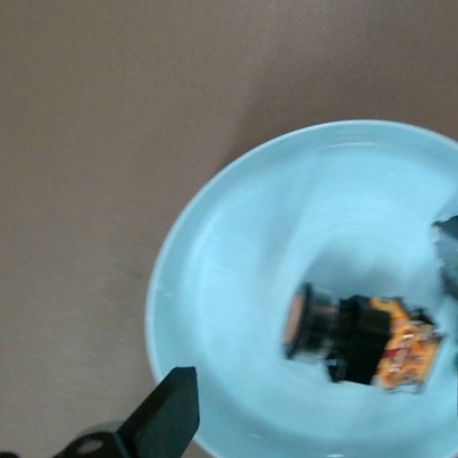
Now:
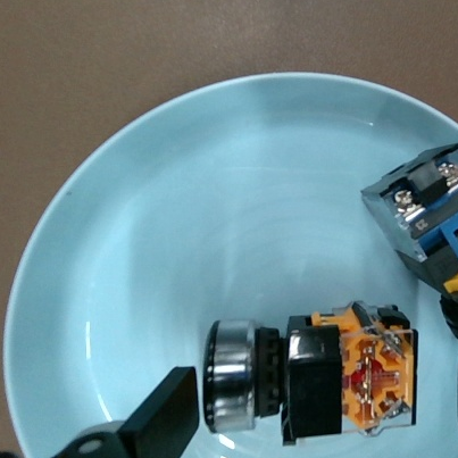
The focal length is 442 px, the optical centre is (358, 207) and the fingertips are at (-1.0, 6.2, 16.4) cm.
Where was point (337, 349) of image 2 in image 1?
[387, 329]
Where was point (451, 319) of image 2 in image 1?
out of view
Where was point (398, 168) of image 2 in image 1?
out of view
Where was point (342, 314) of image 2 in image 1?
[392, 304]
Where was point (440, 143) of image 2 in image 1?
out of view
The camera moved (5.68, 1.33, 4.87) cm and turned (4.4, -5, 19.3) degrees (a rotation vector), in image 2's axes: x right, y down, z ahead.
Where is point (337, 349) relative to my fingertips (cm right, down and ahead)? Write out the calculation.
In image 1: (387, 329)
Lens distortion: small
Corrected for the turn = (387, 329) rotated by (-4.4, 5, -19.3) degrees = (473, 344)
Parallax in x = 473 - 337 = 136 px
Pixels from centre = 473 - 358 = 115 px
Depth = (focal length * move right - pixels from centre * move ahead) / parallax = (442 * 5.68 - 115 * 4.87) / 136 = (2510.56 - 560.05) / 136 = 1950.51 / 136 = 14.3 cm
Right of the camera = (x - centre x) * depth / focal length = (337 - 358) * 14.3 / 442 = -0.7 cm
Down from the camera = (y - centre y) * depth / focal length = (349 - 207) * 14.3 / 442 = 4.6 cm
Offset = (right, down, depth) - fingertips = (-0.7, 4.6, 14.3) - (-1.0, 6.2, 16.4) = (0.3, -1.6, -2.1) cm
Would closing now pinch that exact spot? maybe
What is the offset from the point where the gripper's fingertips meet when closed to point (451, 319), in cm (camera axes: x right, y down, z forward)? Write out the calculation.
In image 1: out of view, so can't triangulate
Depth: about 14.8 cm
Right of the camera = (x - centre x) * depth / focal length = (451 - 358) * 14.8 / 442 = 3.1 cm
Down from the camera = (y - centre y) * depth / focal length = (319 - 207) * 14.8 / 442 = 3.8 cm
Offset = (right, down, depth) - fingertips = (3.1, 3.8, 14.8) - (-1.0, 6.2, 16.4) = (4.1, -2.4, -1.6) cm
Would closing now pinch that exact spot? no
